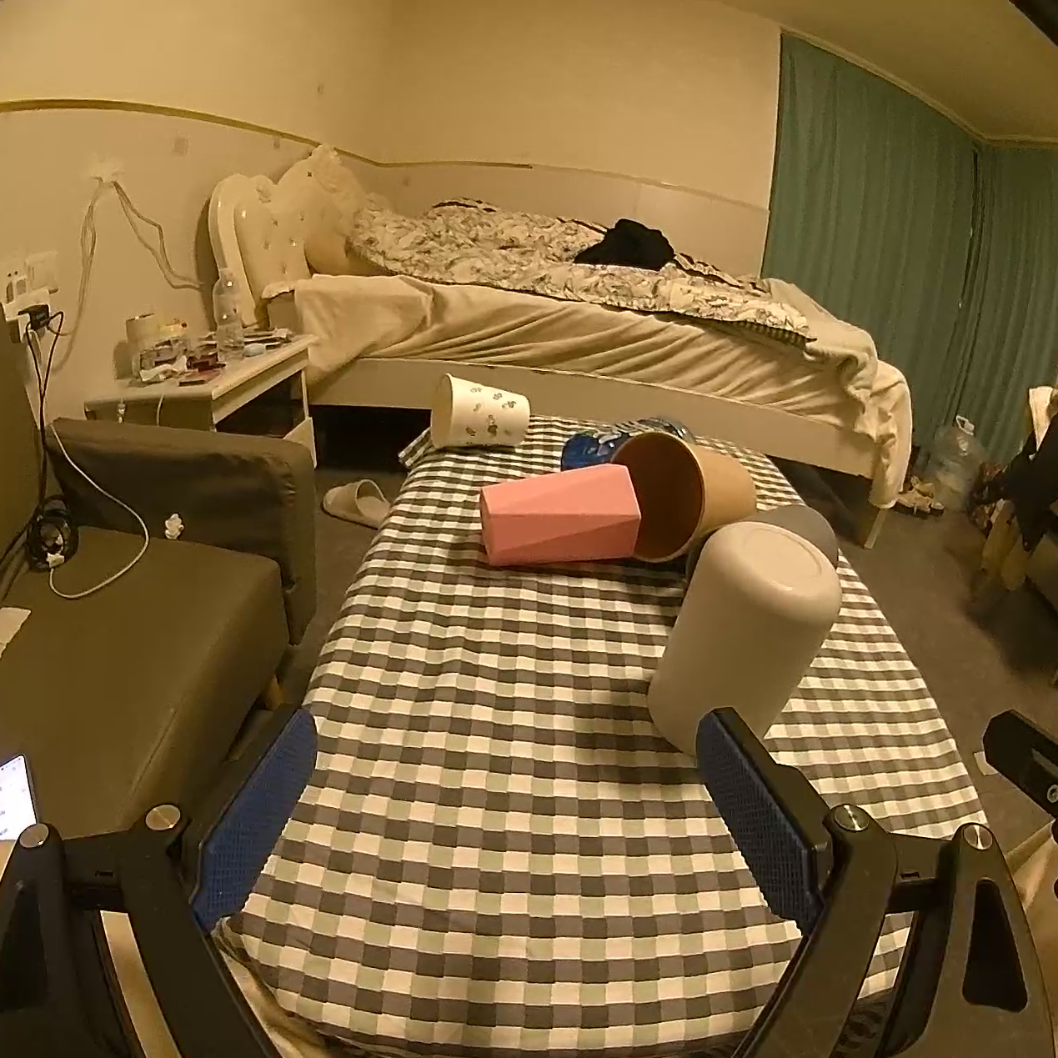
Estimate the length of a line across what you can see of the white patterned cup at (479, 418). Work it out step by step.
Actual span ≈ 5.9 cm
Edge pixels: (473, 447), (486, 386)
Span in pixels = √((486 − 473)² + (447 − 386)²) = 62 px
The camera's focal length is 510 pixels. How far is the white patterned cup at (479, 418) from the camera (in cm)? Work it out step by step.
Distance = focal length × actual span / span in pixels = 510 × 5.9 / 62 = 48.5 cm
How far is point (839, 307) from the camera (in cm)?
228.6
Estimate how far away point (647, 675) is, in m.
0.275
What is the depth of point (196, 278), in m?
1.069
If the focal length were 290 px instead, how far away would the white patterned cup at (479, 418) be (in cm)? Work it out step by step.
Distance = focal length × actual span / span in pixels = 290 × 5.9 / 62 = 27.6 cm
